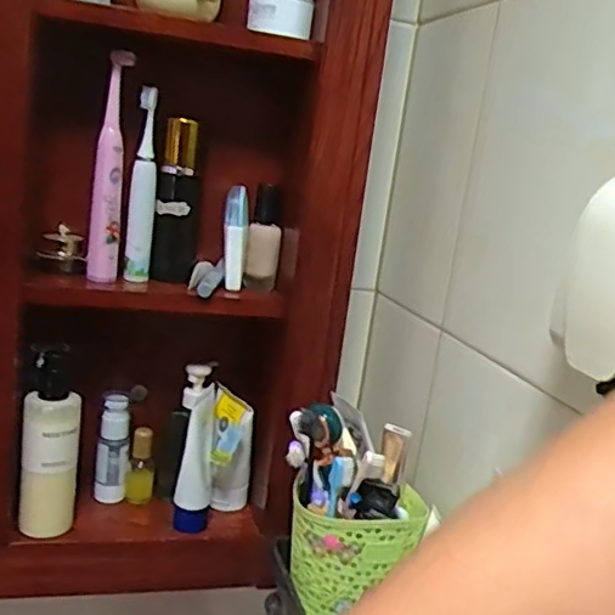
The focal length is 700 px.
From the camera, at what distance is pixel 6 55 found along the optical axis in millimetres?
613

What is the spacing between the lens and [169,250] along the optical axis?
70.8 cm

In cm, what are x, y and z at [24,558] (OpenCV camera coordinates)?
(-27.2, 24.2, 66.8)

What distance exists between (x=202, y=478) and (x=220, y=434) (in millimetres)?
52

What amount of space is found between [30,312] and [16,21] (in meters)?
0.252

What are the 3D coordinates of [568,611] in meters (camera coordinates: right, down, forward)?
(0.080, 0.093, 0.215)

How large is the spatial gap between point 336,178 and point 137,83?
206 millimetres

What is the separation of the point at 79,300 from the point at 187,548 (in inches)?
11.06

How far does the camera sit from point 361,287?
0.809 metres

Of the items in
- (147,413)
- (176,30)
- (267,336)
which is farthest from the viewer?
(267,336)

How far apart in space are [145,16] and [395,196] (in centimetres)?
34.1

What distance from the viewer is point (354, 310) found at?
2.675 ft

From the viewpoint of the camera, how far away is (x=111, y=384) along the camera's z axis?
29.27 inches

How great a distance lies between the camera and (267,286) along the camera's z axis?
2.358ft

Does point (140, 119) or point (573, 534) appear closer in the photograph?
point (573, 534)

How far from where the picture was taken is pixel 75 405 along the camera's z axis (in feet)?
2.185

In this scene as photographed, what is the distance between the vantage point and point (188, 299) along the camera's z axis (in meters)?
0.670

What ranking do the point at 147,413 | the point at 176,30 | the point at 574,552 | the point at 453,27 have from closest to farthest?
the point at 574,552, the point at 176,30, the point at 453,27, the point at 147,413

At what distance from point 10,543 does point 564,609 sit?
589mm

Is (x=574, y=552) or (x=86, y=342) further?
(x=86, y=342)

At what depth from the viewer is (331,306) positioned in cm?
68.7

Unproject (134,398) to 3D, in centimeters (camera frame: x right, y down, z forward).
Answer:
(-18.7, 9.8, 75.0)

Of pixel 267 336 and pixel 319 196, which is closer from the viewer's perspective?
pixel 319 196
